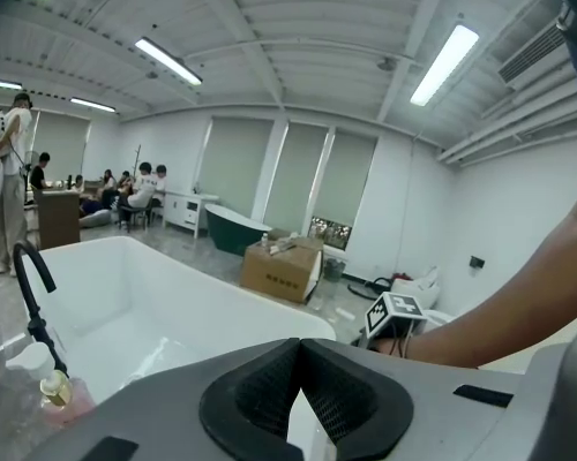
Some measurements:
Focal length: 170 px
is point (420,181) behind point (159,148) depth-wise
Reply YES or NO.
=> NO
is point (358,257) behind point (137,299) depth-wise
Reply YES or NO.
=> YES
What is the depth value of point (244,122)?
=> 3.39 m
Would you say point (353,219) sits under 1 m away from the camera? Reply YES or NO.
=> NO
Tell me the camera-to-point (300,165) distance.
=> 3.13 m
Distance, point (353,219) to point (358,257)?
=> 0.68 m
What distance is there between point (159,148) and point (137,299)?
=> 4.57 m
